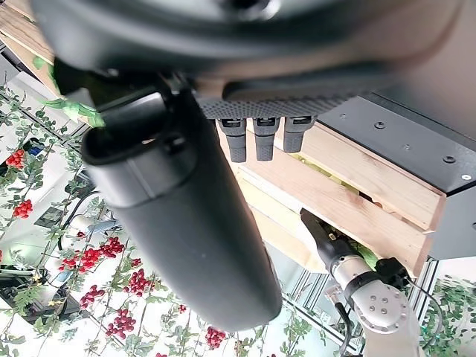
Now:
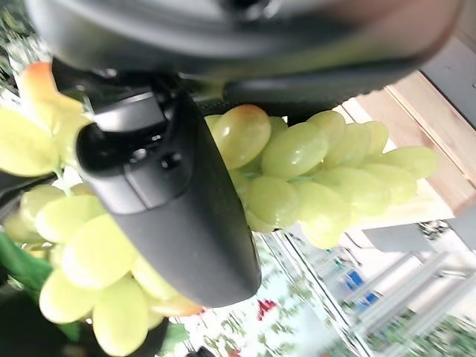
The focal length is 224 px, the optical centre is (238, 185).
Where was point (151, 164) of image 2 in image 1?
moved
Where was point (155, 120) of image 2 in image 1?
moved
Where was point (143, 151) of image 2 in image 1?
moved
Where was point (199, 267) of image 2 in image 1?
moved
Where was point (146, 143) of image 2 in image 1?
moved
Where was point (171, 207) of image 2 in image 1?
moved
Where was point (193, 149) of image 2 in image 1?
on the gripper
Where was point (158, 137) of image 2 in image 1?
moved
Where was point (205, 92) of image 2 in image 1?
on the gripper
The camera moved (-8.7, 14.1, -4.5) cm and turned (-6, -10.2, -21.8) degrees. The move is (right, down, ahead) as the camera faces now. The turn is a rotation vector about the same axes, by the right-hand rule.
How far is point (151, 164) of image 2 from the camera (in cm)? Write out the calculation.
Same point in image 1: it moved, so can't triangulate
Depth ≈ 5.7 cm
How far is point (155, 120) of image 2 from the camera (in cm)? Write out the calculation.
Same point in image 1: it moved, so can't triangulate
Depth ≈ 5.7 cm
